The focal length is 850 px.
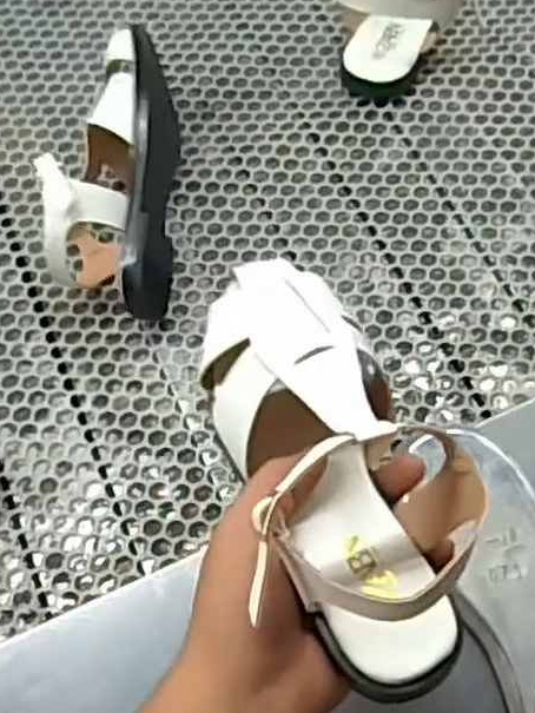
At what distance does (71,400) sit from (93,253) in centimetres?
12.8

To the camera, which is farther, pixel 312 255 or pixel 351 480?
pixel 312 255

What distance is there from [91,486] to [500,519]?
283 millimetres

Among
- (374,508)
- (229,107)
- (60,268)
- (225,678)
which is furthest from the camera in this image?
(229,107)

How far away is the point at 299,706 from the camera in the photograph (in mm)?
369

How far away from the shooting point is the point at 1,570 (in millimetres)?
581

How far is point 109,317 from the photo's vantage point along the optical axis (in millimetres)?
672

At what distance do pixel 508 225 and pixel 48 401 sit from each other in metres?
0.382

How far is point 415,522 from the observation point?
414 mm

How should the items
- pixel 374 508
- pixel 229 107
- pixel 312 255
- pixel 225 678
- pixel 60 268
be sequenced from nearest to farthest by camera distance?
pixel 225 678 < pixel 374 508 < pixel 60 268 < pixel 312 255 < pixel 229 107

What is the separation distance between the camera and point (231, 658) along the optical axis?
0.367 m

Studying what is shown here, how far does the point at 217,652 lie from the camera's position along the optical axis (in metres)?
0.370

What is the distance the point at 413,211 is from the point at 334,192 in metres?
0.067

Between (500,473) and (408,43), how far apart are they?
41.2 cm

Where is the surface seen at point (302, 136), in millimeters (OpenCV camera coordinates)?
(31, -187, 743)

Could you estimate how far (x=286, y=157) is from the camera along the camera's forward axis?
732 millimetres

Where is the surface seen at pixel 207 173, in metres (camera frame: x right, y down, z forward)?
(-0.049, -0.151, 0.730)

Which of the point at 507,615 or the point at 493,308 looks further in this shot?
the point at 493,308

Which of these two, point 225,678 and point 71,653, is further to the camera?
point 71,653

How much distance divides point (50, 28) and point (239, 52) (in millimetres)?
184

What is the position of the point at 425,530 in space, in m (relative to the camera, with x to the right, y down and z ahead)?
(0.078, 0.086, 0.411)

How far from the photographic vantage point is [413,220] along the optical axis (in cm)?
68.9

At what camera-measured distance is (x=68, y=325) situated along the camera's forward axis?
67.7 cm
